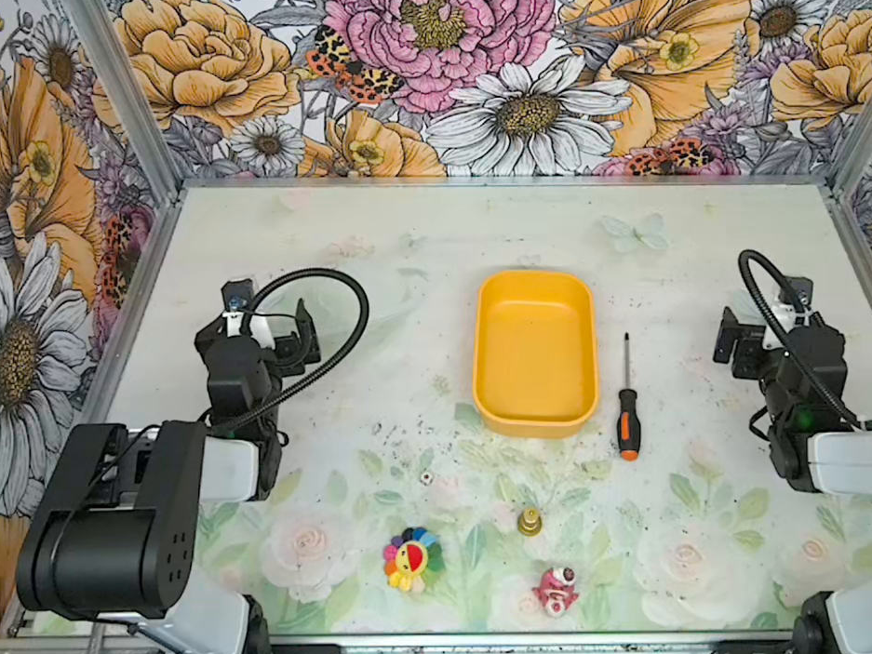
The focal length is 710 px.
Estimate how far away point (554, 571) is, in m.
0.776
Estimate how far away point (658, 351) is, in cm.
103.1
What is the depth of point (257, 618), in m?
0.690
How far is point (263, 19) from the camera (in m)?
1.038
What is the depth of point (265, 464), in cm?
72.2
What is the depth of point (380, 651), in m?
0.786
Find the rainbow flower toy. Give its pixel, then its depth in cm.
(413, 558), 82.3 cm
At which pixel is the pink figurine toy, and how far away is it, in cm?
(556, 593), 77.4 cm
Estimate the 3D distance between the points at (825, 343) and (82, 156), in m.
1.001
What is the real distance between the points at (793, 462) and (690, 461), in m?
0.218
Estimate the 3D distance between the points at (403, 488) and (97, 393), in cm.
49.2
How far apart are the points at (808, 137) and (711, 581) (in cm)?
76.6
